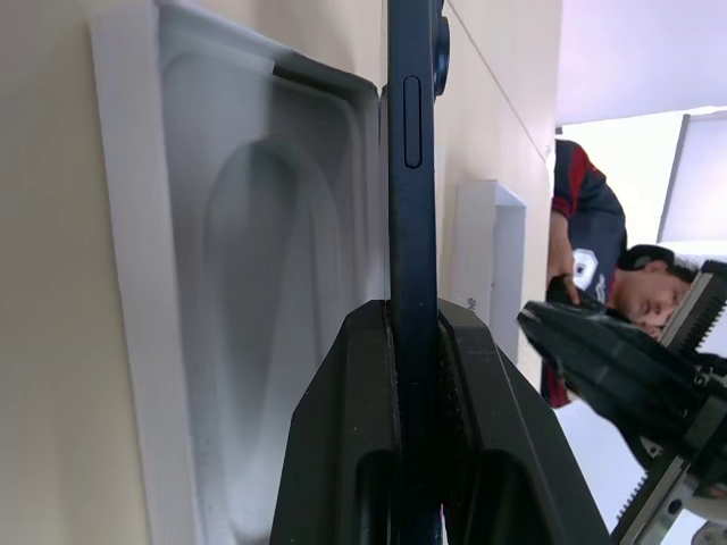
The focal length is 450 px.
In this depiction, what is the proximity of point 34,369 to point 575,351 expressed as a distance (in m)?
0.151

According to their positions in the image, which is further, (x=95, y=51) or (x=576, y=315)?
(x=576, y=315)

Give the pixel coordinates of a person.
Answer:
[591, 249]

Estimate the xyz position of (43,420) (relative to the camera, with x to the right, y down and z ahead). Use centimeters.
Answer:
(-6.2, 2.9, 8.6)

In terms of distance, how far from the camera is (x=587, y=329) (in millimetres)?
150

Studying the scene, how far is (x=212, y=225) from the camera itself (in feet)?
0.348

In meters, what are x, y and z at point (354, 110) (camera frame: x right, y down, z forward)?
(-0.003, -0.055, 0.149)

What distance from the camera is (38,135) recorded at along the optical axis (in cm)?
8.1

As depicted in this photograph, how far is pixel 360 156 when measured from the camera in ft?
0.493

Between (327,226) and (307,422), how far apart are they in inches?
3.61

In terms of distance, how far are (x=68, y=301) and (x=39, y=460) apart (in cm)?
3.1

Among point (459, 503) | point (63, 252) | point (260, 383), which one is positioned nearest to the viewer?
point (459, 503)

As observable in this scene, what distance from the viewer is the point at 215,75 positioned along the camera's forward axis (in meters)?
0.101

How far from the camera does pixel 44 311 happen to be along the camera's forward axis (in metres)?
0.084

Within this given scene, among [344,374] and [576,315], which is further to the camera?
[576,315]

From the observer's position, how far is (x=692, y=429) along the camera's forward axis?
15.5 cm

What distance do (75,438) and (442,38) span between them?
118 millimetres

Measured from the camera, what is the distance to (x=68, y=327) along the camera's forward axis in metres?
0.088
